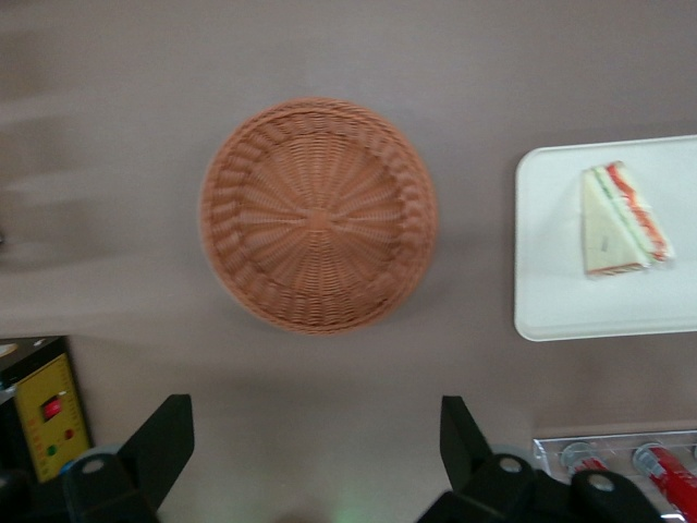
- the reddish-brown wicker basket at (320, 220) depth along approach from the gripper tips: 16.1 in
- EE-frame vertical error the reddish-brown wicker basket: up 1.8 in
